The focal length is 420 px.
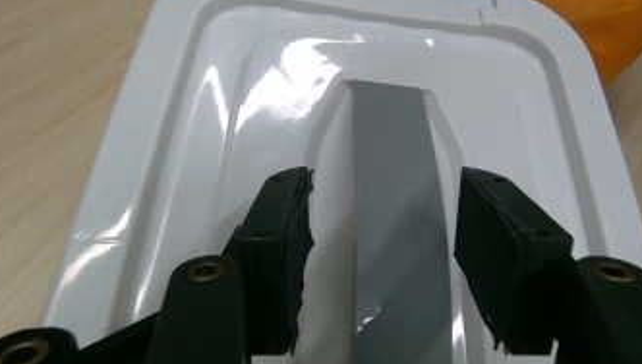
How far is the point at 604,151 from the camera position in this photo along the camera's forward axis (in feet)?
0.47

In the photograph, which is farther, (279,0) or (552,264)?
(279,0)

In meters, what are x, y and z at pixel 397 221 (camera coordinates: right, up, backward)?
(0.019, -0.010, -0.102)

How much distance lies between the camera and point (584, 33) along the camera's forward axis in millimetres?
234

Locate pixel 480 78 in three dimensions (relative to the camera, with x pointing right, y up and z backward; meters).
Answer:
(0.063, 0.041, -0.162)

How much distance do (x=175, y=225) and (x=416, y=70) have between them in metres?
0.10

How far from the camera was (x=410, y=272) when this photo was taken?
9.6cm

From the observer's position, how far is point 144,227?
4.25 inches

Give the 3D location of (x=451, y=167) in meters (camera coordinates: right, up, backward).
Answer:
(0.044, 0.005, -0.139)

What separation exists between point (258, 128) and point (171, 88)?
0.03 meters

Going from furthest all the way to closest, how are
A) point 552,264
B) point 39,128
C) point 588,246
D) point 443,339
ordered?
1. point 39,128
2. point 588,246
3. point 443,339
4. point 552,264

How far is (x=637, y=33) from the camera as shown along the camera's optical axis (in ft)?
0.79

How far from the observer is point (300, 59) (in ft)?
0.51

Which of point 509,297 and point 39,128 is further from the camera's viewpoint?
point 39,128

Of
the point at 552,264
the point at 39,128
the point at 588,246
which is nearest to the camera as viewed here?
the point at 552,264

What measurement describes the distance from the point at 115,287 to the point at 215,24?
0.10m

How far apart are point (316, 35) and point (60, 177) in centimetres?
19.2

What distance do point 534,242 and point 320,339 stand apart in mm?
56

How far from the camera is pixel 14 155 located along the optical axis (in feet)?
0.87

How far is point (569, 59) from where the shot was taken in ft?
0.53

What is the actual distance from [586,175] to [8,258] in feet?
0.93

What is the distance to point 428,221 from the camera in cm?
10.4
